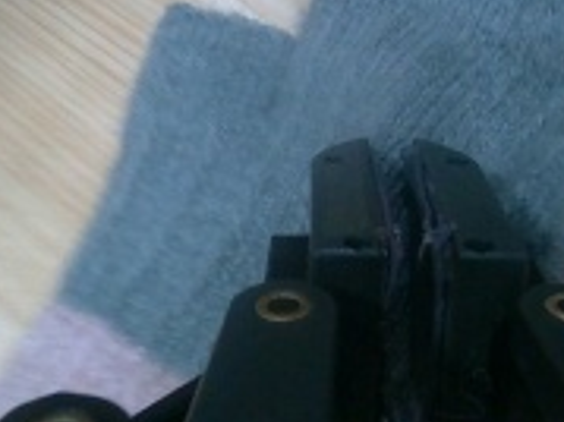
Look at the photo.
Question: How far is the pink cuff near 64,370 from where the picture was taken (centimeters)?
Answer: Around 12.0 centimeters.

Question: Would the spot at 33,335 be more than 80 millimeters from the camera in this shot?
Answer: Yes.

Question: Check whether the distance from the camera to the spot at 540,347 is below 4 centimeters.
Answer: No.

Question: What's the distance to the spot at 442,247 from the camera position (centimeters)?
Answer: Around 7.9 centimeters.

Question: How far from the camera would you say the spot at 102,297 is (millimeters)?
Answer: Around 122 millimeters.

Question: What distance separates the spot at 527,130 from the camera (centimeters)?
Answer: Around 10.0 centimeters.

